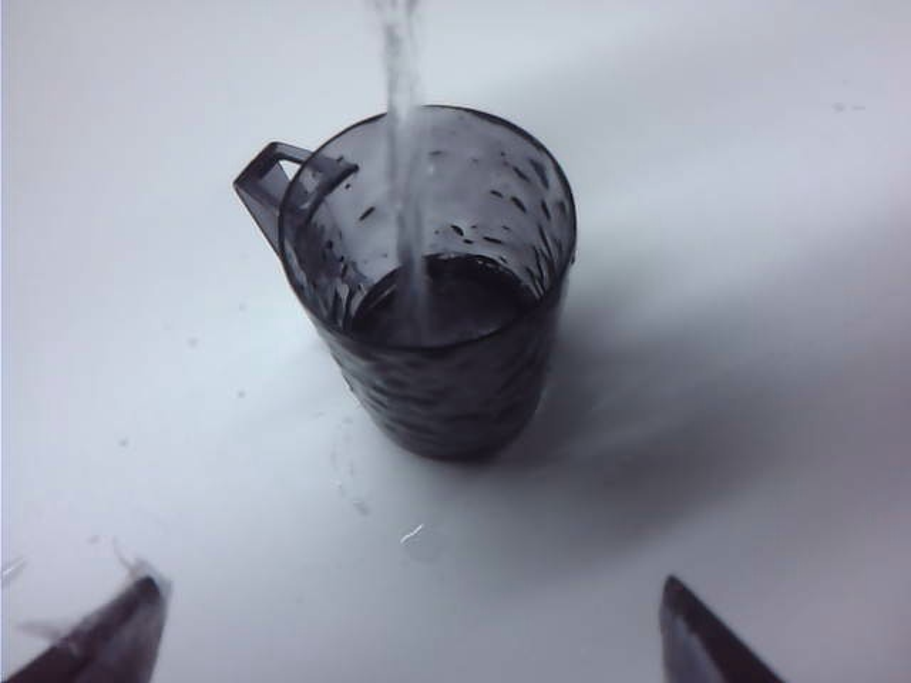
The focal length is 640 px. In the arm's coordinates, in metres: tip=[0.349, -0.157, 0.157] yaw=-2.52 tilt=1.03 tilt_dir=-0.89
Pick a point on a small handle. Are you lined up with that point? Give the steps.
Small handle: pixel (261, 185)
Where the gripper would land if lowered vertically: (470, 664)
Gap right in the picture ≈ -0.057 m
Gap up in the picture ≈ 0.118 m
Picture right, in the arm's axes = (cos(yaw), sin(yaw)) = (cos(-2.52), sin(-2.52)) = (-0.813, -0.582)
Picture up, in the arm's axes = (-sin(yaw), cos(yaw)) = (0.582, -0.813)
Move = gap right × picture right + gap up × picture up = -0.057 × (-0.813, -0.582) + 0.118 × (0.582, -0.813) = (0.115, -0.063) m
Goal = tip + move = (0.349, -0.157) + (0.115, -0.063) = (0.464, -0.220) m
Distance to move = √(0.115² + (-0.063)²) = 0.131 m
Lined up (within 0.02 m)? 0.131 ≥ 0.02, so no
